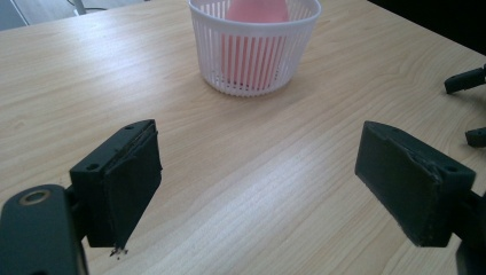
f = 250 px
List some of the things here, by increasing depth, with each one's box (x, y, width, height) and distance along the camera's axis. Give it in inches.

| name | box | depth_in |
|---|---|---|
| white plastic basket | [188, 0, 133, 96] | 10.1 |
| pink object | [221, 0, 68, 89] | 10.2 |

